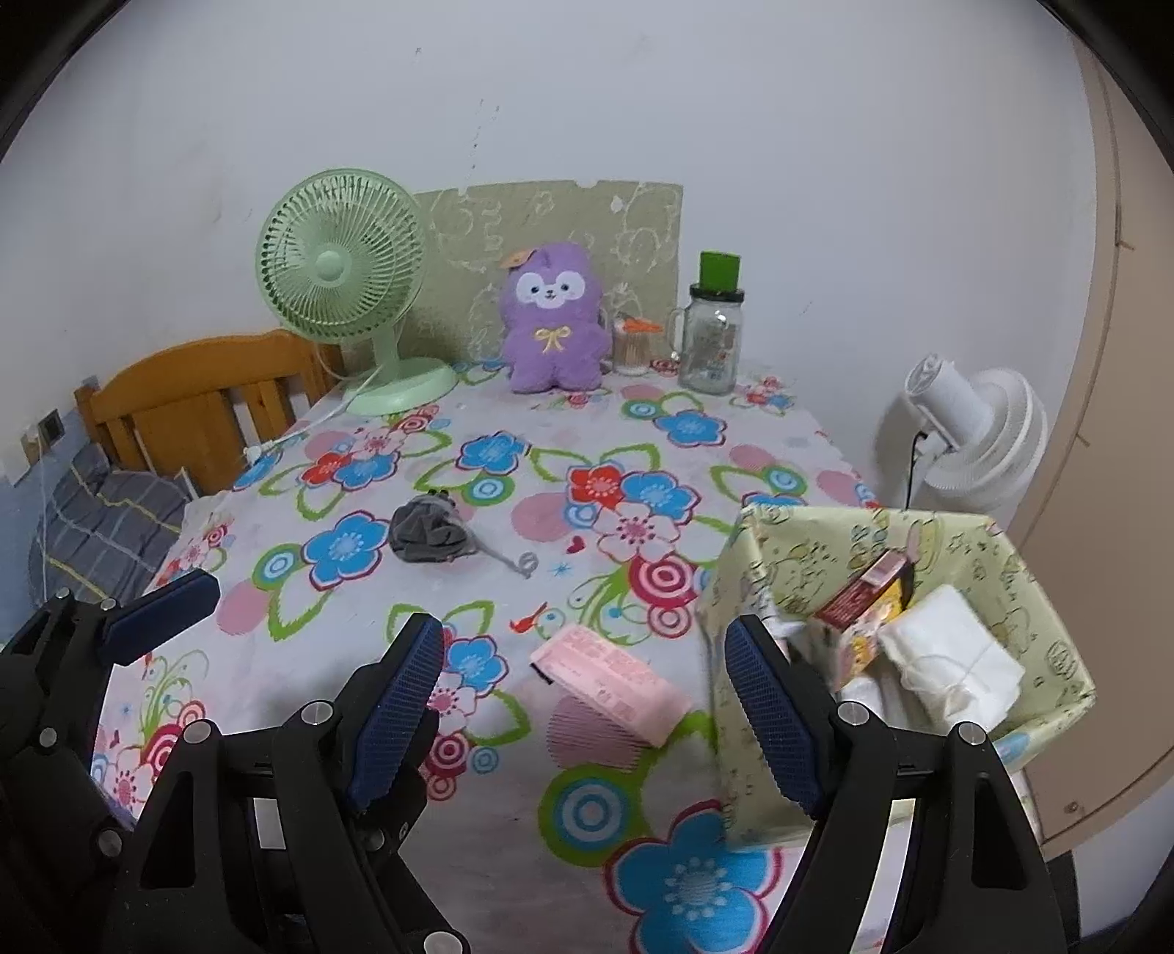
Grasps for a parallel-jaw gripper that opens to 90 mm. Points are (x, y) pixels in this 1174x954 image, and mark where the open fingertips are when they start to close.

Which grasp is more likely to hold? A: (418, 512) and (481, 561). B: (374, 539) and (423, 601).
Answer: A

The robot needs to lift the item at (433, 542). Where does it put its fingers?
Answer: [[397, 567], [466, 513]]

